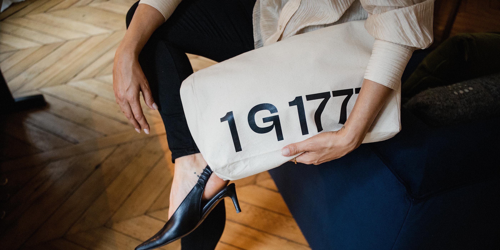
Let's figure out how wide the blouse cuff at (x=387, y=63) is. Roughly is fine.
=> ~7 centimeters
How far away from the viewer does the blouse cuff at (x=387, y=63) sit? Roughly is fine.
=> ~64 centimeters
what's the real distance the blouse cuff at (x=387, y=63) to the canvas tote bag at (x=281, y=98)
Roughly is fine.
=> ~19 centimeters
